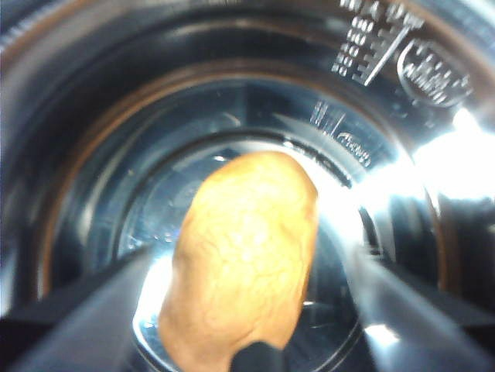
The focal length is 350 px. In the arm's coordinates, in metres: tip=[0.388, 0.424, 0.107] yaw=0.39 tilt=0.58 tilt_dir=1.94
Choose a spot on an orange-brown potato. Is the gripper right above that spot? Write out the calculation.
Orange-brown potato: pixel (247, 240)
Going straight down, the gripper lands at: (253, 252)
Offset right in the image ≈ -0.003 m
Offset up in the image ≈ 0.002 m
Image right, in the arm's axes = (cos(yaw), sin(yaw)) = (cos(0.39), sin(0.39)) = (0.925, 0.380)
Image up, in the arm's axes = (-sin(yaw), cos(yaw)) = (-0.380, 0.925)
Move = offset right × image right + offset up × image up = -0.003 × (0.925, 0.380) + 0.002 × (-0.380, 0.925) = (-0.004, 0.001) m
Target = tip + move = (0.388, 0.424) + (-0.004, 0.001) = (0.384, 0.425) m
Distance to move = √((-0.004)² + 0.001²) = 0.004 m
Lined up (within 0.02 m)? 0.004 < 0.02, so yes
